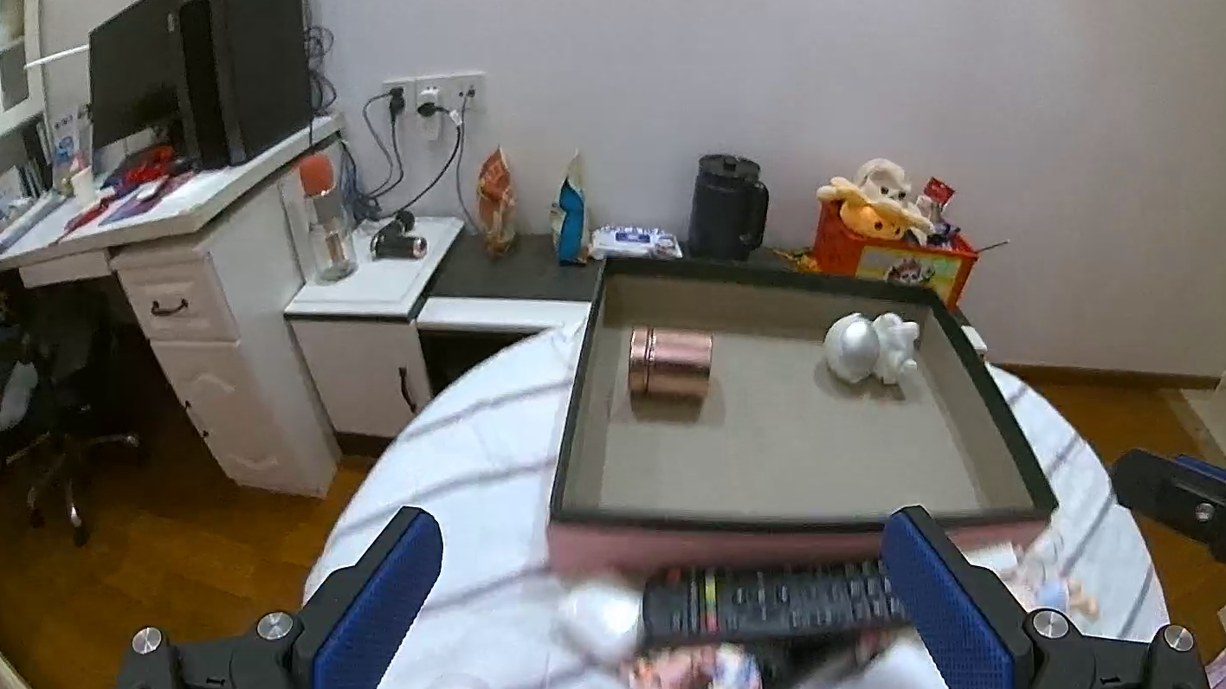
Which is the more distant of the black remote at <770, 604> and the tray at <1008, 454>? The tray.
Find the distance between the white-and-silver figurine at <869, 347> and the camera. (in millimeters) 370 mm.
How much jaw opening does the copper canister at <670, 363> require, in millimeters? 55 mm.
